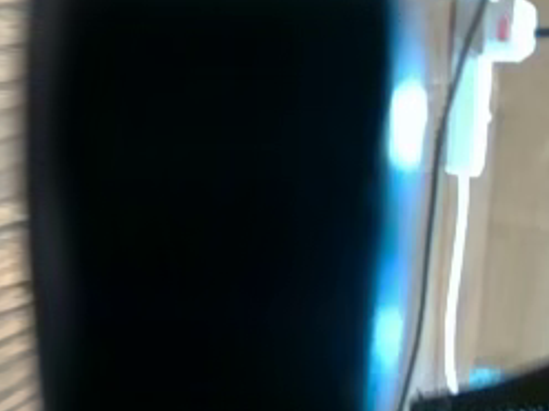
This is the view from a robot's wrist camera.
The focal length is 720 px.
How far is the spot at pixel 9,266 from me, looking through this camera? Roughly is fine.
Somewhere near 6 inches.

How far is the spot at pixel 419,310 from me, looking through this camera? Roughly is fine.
Somewhere near 23 inches.

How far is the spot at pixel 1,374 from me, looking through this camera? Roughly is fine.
Somewhere near 6 inches.

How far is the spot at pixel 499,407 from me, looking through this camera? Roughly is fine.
Somewhere near 12 inches.

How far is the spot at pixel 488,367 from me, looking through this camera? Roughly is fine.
Somewhere near 43 inches.

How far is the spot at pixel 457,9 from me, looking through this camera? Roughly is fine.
Somewhere near 24 inches.

